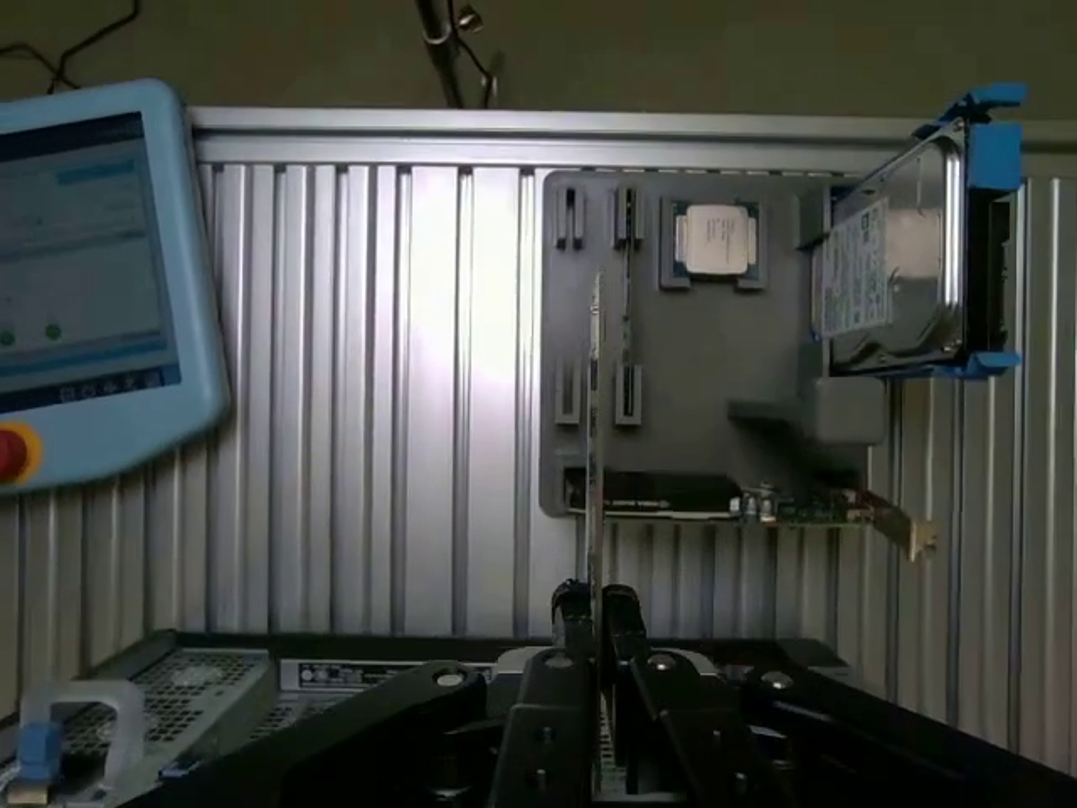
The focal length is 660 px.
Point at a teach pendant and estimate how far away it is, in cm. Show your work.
Position in the image: (84, 268)
Edge pixels: (114, 85), (114, 473)
Apparent size = 473 - 85 = 388 px
Actual size ~ 22.7 cm
Depth = focal length * actual size / apparent size = 660 * 22.7 / 388 = 38.6 cm
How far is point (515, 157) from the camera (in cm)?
42.0
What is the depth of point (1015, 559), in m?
0.422
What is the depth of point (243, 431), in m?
0.420
